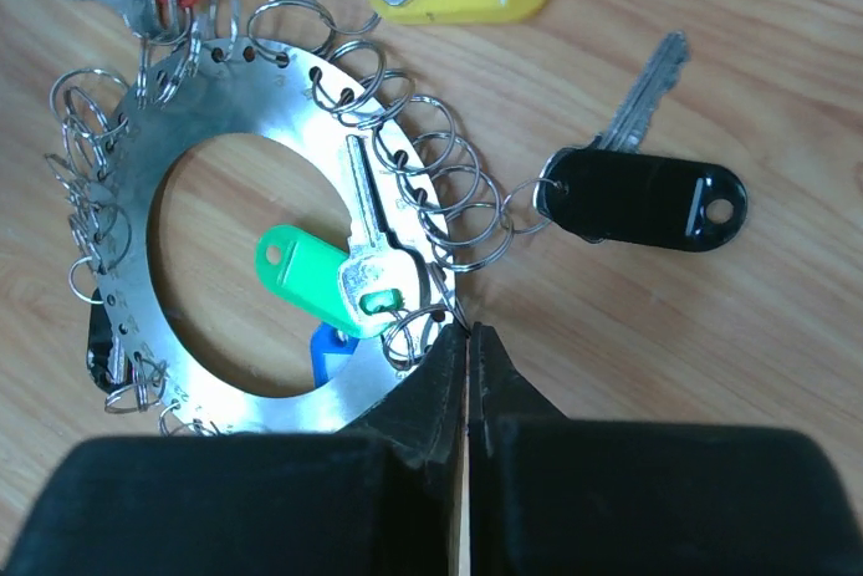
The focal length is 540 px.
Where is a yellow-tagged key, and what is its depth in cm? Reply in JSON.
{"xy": [493, 4], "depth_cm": 12.9}
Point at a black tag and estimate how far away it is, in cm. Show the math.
Position in the image: (628, 197)
Edge pixels: (538, 188), (745, 211)
Apparent span = √((745 − 538)² + (211 − 188)²) = 208 px
Real span ≈ 5.0 cm
Depth = focal length × real span ÷ apparent span = 540 × 5.0 ÷ 208 = 13.0 cm
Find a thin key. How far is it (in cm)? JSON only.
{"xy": [624, 133], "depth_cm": 13.2}
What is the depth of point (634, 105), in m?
0.130
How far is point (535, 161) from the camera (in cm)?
14.1
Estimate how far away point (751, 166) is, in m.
0.126
